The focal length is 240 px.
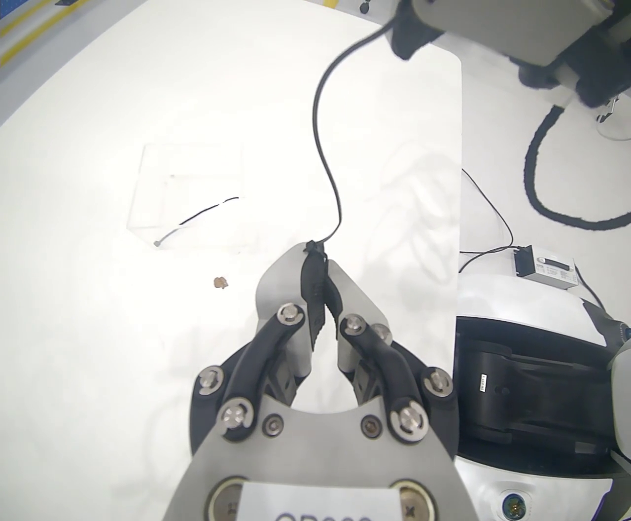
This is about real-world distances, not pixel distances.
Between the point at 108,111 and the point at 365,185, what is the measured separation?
0.333 metres

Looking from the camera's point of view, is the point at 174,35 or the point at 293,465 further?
the point at 174,35

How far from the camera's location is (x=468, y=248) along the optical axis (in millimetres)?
1025

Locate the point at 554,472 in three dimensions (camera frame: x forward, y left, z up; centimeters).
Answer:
(46.5, -54.1, -49.3)

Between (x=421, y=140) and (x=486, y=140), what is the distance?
4.391 ft

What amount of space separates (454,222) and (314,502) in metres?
0.313

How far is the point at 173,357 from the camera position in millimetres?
198

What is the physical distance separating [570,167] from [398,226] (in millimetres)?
1866

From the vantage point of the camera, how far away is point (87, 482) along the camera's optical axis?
0.156 m

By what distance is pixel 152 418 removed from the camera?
0.590 feet

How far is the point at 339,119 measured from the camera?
1.066ft

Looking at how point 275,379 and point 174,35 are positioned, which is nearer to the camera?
point 275,379

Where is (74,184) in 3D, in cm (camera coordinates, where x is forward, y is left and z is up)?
(23.6, 26.5, 8.1)

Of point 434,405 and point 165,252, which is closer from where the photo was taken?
point 434,405

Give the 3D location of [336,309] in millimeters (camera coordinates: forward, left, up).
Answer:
(95, -6, -20)

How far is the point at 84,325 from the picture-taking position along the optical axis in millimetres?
194

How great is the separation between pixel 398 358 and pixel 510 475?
2.300 feet

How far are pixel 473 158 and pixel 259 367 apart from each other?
1.534m

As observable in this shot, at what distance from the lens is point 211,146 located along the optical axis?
0.278 metres

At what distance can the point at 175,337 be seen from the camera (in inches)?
8.01

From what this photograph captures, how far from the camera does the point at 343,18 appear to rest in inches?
16.82

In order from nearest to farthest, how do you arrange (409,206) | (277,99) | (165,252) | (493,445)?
(165,252)
(409,206)
(277,99)
(493,445)

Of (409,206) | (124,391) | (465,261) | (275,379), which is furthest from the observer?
(465,261)
